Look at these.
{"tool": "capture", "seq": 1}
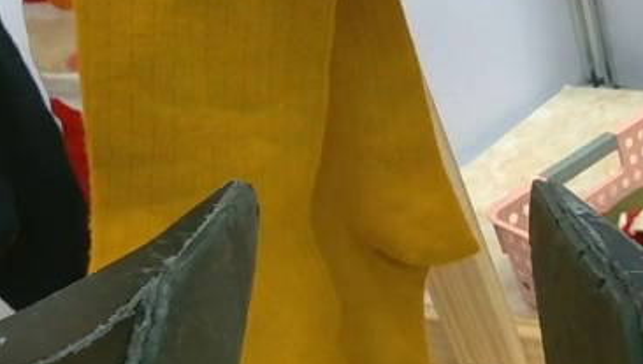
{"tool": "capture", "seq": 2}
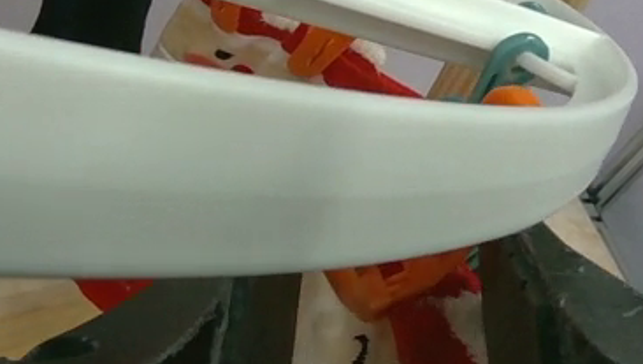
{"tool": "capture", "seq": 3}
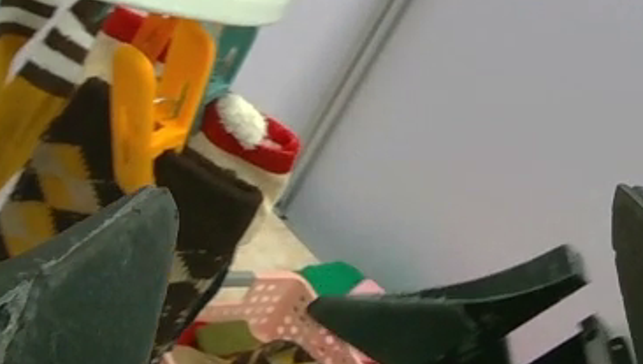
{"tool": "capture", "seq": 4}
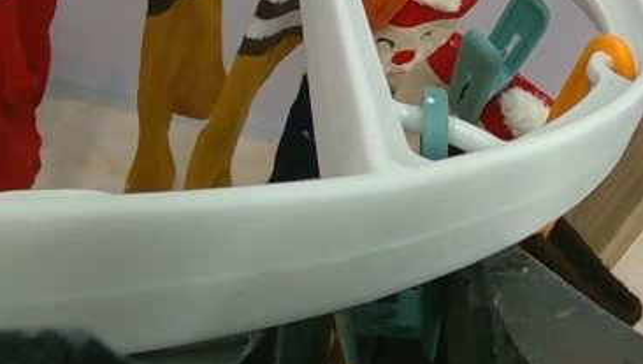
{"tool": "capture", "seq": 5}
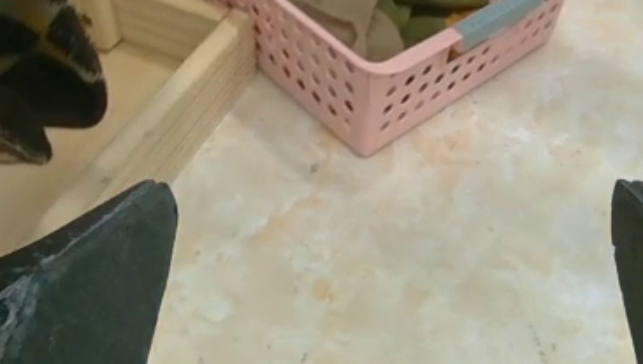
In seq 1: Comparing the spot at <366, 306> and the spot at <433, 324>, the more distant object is the spot at <433, 324>.
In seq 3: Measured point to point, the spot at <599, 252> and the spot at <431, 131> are 27.8 cm apart.
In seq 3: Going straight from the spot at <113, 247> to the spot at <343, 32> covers 95.6 cm.
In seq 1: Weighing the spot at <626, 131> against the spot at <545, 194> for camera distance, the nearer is the spot at <545, 194>.
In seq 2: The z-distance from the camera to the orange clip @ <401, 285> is 15.4 cm.
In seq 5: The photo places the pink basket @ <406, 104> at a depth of 45.8 cm.
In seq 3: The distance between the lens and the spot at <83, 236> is 11.8 cm.
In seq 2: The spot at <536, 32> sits 15.8 cm from the camera.
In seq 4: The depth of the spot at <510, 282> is 9.5 cm.
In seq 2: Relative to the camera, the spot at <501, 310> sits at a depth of 11.8 cm.
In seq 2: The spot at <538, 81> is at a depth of 15.6 cm.
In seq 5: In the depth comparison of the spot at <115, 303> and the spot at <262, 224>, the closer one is the spot at <115, 303>.
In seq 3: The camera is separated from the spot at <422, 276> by 106.3 cm.
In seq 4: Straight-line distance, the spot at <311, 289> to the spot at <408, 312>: 3.4 cm.
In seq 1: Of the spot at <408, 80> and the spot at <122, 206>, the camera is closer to the spot at <122, 206>.
